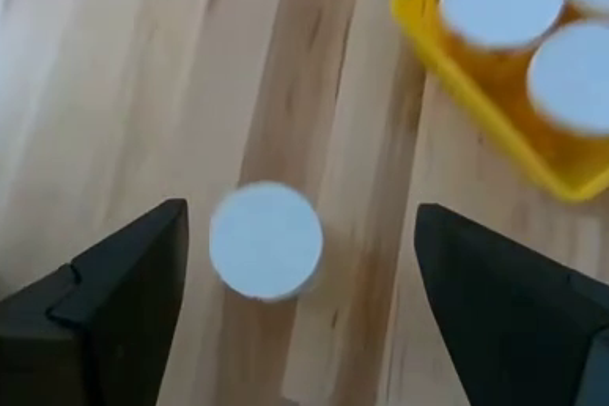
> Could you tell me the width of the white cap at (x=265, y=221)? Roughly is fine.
~44 mm
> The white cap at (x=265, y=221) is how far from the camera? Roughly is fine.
~200 mm
